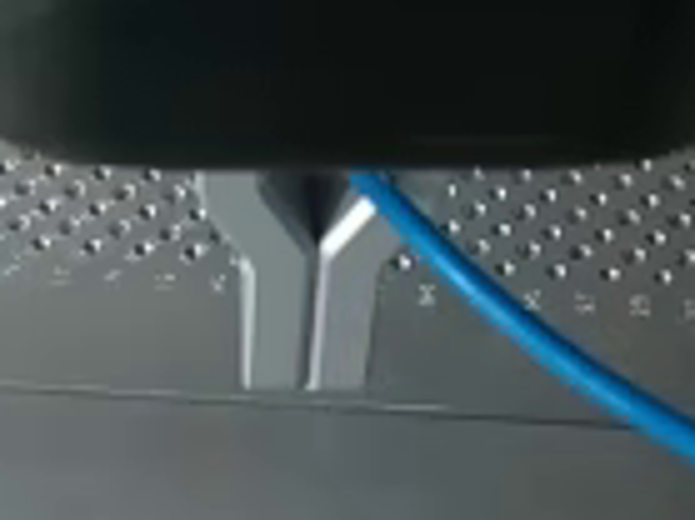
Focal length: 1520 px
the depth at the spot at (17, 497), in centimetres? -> 50.5 centimetres
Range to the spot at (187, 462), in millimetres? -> 521 millimetres
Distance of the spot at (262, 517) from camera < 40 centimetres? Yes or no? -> no
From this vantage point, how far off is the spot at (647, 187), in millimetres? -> 630 millimetres
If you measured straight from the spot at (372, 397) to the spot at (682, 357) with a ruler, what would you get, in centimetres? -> 11.6 centimetres
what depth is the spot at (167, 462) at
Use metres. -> 0.520 metres
